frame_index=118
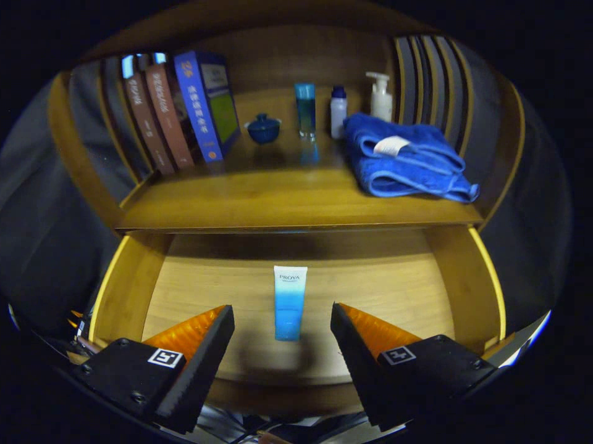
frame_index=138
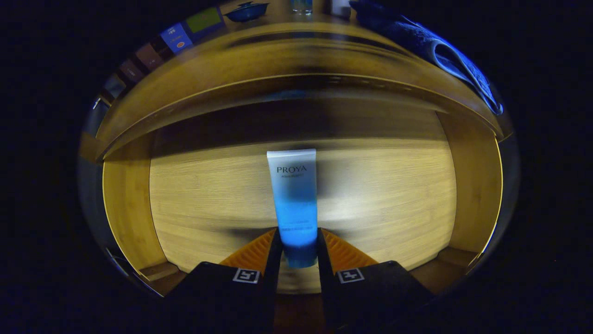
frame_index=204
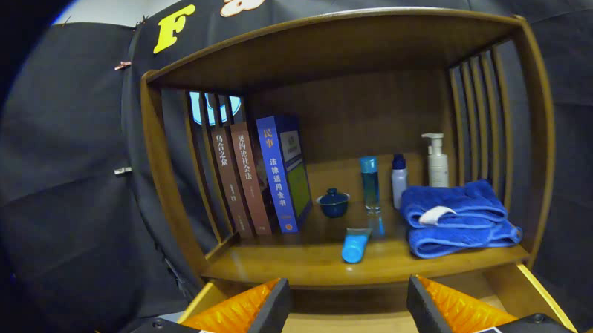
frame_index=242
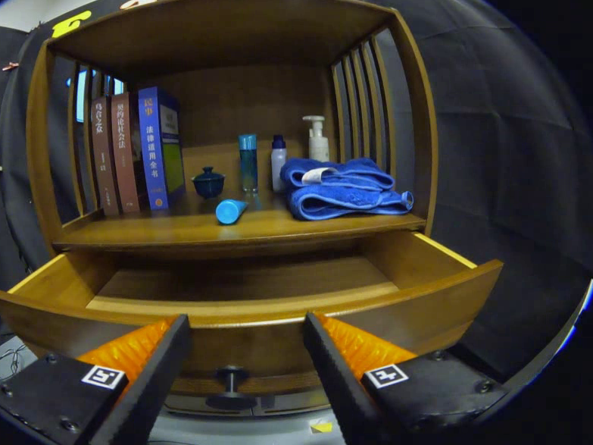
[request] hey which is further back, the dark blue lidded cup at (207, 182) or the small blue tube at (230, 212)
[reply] dark blue lidded cup
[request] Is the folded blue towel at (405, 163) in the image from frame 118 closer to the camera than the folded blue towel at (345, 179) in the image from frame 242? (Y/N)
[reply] Y
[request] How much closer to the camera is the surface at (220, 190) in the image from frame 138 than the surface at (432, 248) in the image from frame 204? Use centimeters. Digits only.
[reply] 13
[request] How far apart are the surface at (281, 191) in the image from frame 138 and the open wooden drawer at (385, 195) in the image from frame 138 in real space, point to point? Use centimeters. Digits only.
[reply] 12
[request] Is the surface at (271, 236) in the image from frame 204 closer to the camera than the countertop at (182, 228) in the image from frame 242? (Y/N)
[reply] N
